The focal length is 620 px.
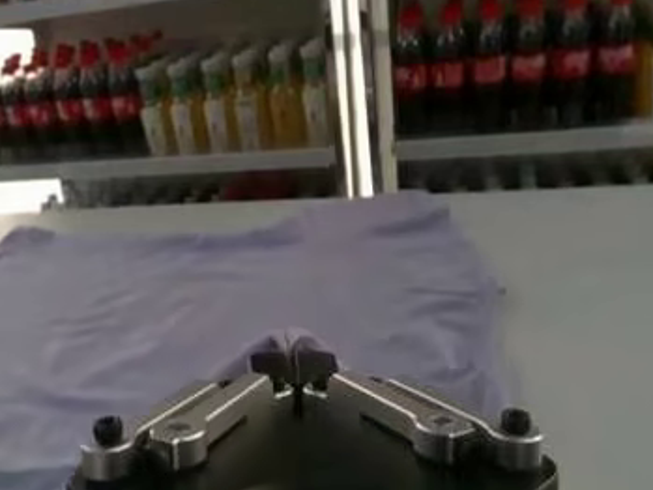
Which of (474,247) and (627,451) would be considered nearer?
(627,451)

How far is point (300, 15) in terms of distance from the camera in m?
1.458

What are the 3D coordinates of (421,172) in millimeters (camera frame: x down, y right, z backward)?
(-157, 205, -1372)

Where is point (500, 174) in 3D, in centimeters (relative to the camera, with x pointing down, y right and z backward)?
(-14.8, 36.4, -133.8)

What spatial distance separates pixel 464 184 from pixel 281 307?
919 millimetres

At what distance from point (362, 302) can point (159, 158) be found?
35.97 inches

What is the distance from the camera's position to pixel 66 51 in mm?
1419

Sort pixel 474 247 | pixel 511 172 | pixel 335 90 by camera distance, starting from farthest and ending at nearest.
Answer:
pixel 511 172
pixel 335 90
pixel 474 247

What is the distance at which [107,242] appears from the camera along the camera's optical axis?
691 mm

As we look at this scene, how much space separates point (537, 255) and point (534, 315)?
0.102 meters

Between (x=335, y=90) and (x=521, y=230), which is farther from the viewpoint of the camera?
(x=335, y=90)

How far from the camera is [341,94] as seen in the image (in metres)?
1.071

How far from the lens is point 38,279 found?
24.37 inches

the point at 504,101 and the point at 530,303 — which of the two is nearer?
the point at 530,303

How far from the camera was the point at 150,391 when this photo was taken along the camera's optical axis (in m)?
0.424

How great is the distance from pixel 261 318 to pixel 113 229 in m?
0.317

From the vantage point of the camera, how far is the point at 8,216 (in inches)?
32.72

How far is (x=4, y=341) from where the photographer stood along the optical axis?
50.7 centimetres

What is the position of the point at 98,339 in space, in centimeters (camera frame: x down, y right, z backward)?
(7.7, -18.7, -49.6)

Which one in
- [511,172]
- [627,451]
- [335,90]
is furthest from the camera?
[511,172]

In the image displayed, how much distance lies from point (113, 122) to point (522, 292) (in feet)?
3.526

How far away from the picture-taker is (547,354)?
43.3cm

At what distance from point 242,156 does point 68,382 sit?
866 mm
